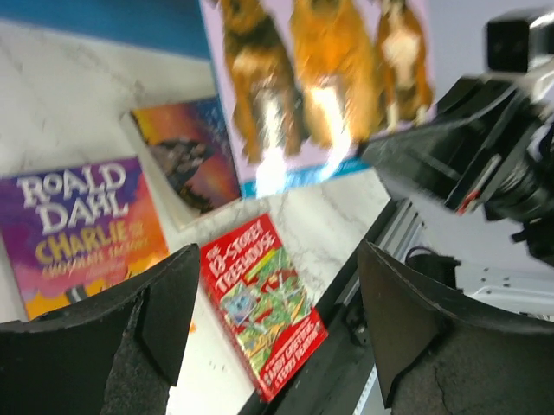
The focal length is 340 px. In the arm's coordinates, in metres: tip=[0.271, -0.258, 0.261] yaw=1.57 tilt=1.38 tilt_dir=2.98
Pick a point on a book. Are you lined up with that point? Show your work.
Book: at (272, 323)
Where the gripper would land if lowered straight down: (117, 314)
Gap right in the image ≈ 0.182 m
Gap up in the image ≈ 0.004 m
Image right, in the arm's axes = (cos(yaw), sin(yaw)) = (cos(1.57), sin(1.57)) = (0.001, 1.000)
Image up, in the arm's axes = (-sin(yaw), cos(yaw)) = (-1.000, 0.001)
Move = gap right * image right + gap up * image up = 0.182 * (0.001, 1.000) + 0.004 * (-1.000, 0.001) = (-0.004, 0.182) m
Target = tip + move = (0.271, -0.258) + (-0.004, 0.182) = (0.267, -0.076) m
Length of the move = sqrt((-0.004)^2 + 0.182^2) = 0.182 m
Lined up (within 0.02 m)? 0.182 >= 0.02, so no
